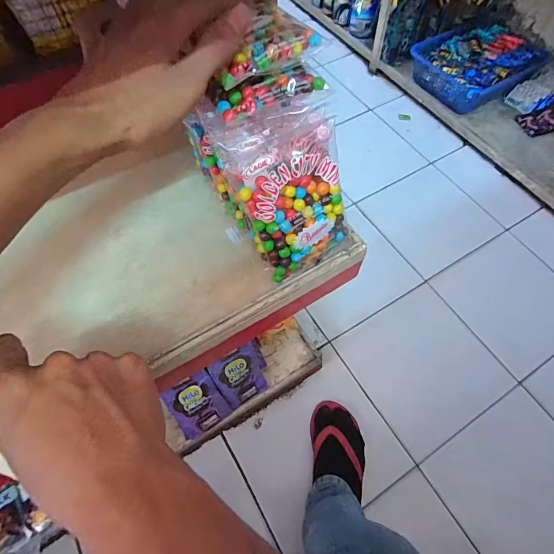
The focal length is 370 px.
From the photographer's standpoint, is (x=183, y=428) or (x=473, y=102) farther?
(x=473, y=102)

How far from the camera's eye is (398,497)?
697 mm

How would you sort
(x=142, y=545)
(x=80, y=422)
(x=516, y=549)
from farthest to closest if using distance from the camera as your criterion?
(x=516, y=549)
(x=80, y=422)
(x=142, y=545)

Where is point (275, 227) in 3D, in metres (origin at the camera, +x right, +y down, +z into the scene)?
(-0.001, -0.041, 0.303)

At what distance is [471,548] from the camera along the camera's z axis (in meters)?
0.65

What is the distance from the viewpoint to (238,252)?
1.233 feet

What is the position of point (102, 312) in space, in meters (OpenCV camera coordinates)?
(-0.163, 0.033, 0.349)

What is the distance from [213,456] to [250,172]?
0.63m

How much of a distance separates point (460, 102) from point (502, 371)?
80.0 centimetres

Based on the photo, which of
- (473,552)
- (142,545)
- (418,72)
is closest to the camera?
(142,545)

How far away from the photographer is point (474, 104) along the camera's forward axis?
1.07 m

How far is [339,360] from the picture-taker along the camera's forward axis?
84.4 cm

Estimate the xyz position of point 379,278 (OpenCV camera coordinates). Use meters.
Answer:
(0.263, 0.004, 0.926)

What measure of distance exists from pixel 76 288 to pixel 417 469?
0.68m

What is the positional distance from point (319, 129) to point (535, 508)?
97.9cm

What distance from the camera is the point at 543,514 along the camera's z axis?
78.2cm

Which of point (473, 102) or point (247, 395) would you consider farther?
point (473, 102)

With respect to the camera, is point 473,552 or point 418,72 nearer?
point 473,552

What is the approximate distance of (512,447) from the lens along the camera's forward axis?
0.86 metres

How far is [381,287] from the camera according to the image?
0.92 meters

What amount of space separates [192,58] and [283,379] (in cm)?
62.1

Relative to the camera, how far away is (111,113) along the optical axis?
22.1 cm

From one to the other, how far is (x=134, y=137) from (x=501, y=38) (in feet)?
4.61
